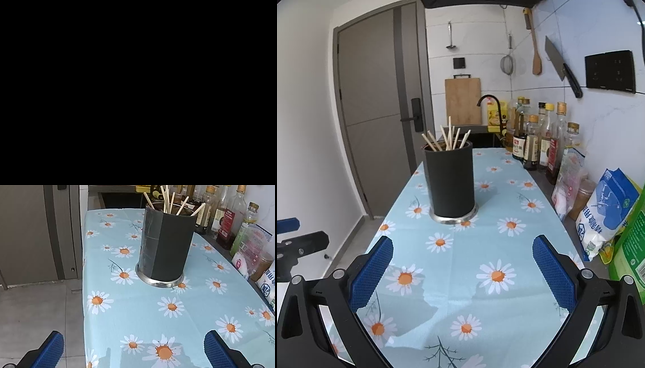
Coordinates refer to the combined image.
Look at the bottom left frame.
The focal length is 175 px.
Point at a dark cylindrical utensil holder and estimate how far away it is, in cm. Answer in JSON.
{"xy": [166, 246], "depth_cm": 32.9}
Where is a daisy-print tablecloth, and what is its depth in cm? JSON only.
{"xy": [134, 314], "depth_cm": 32.2}
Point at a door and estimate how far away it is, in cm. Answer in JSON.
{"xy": [20, 198], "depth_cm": 99.3}
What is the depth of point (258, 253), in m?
0.392
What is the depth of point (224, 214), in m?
0.542
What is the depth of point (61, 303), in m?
1.426
